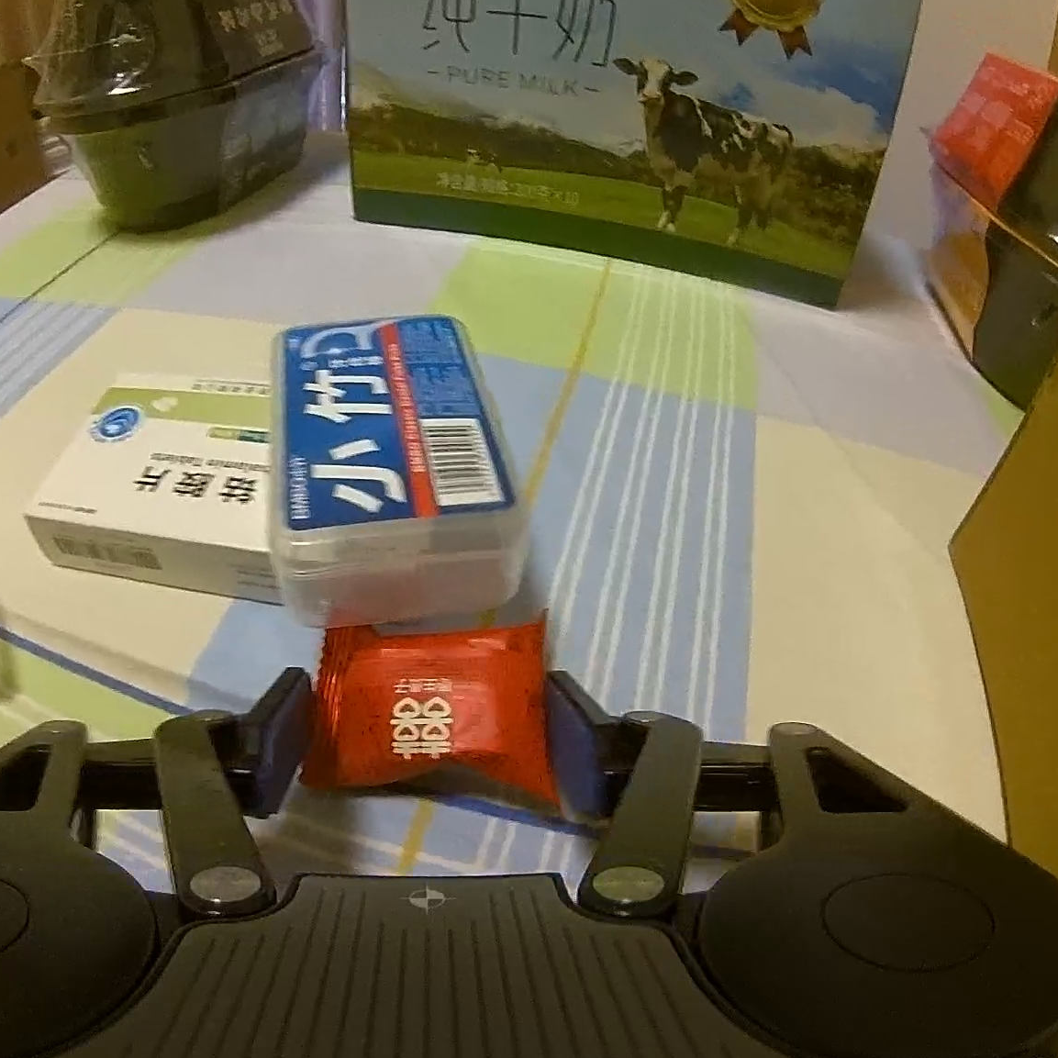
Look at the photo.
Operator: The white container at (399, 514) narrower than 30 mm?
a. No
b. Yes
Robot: a
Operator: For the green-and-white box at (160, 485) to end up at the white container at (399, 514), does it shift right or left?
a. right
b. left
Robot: a
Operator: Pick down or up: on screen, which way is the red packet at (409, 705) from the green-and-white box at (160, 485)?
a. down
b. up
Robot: a
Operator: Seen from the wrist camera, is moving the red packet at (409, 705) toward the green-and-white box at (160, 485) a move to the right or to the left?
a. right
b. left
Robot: b
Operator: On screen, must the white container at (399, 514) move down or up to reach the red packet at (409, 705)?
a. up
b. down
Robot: b
